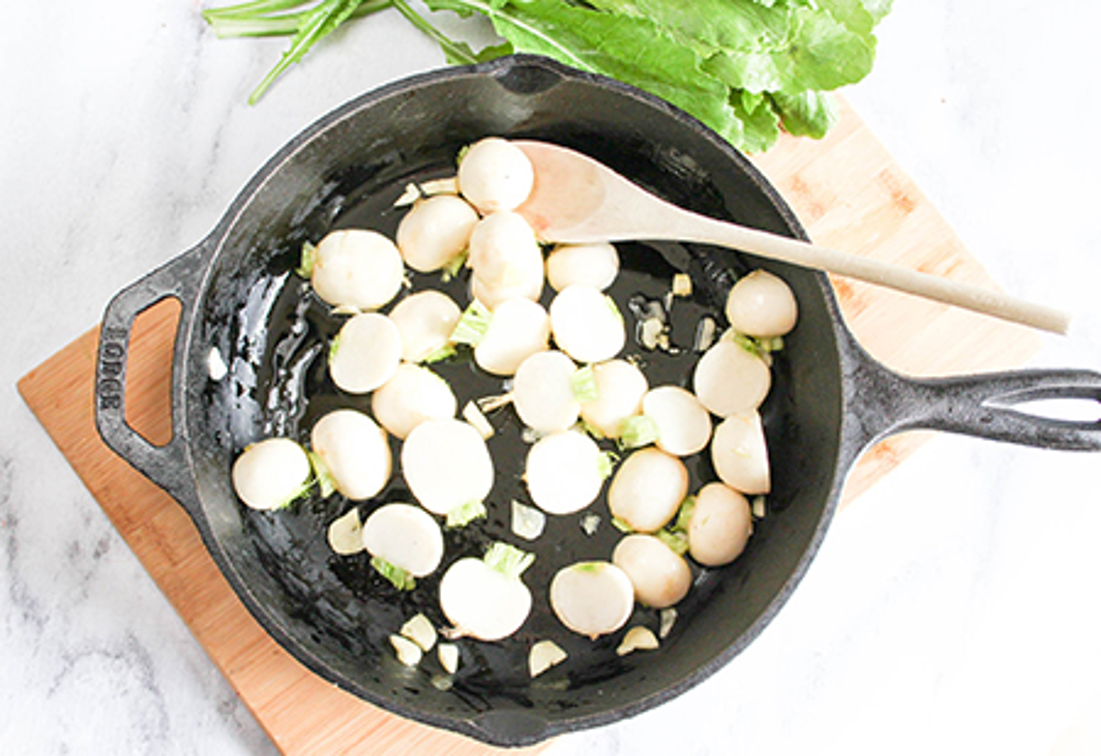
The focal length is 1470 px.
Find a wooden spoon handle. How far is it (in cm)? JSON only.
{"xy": [877, 272], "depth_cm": 66.5}
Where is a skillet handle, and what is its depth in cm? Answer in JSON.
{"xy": [116, 373], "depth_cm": 63.8}
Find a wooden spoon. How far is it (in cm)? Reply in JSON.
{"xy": [642, 214], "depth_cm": 70.8}
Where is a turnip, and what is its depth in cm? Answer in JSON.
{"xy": [488, 593], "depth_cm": 71.1}
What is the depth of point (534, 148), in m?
0.73
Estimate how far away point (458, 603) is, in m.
0.71
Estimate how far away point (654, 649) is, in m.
0.71
